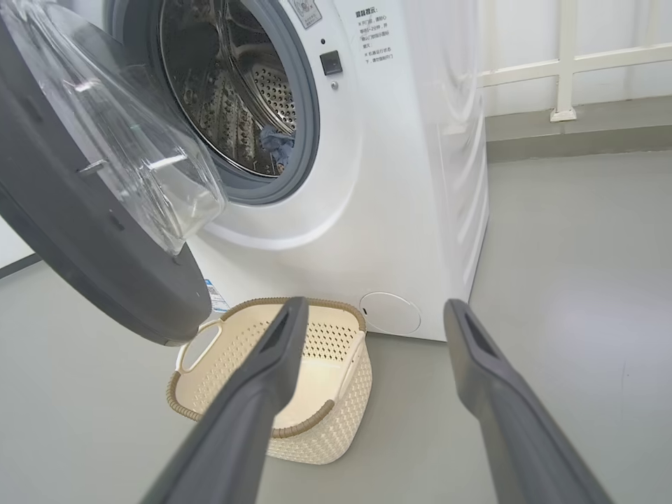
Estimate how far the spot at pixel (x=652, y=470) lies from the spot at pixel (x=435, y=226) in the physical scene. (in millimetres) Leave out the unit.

364

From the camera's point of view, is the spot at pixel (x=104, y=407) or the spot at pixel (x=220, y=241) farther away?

spot at pixel (x=104, y=407)

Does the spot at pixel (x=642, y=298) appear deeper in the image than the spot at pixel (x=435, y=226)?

yes

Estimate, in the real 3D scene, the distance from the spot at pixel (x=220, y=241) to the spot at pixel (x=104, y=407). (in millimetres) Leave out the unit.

447

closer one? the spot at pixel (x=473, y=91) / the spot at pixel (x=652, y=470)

spot at pixel (x=652, y=470)

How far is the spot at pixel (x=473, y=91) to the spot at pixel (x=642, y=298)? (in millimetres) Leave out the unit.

439

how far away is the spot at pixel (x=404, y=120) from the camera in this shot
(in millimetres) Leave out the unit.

345

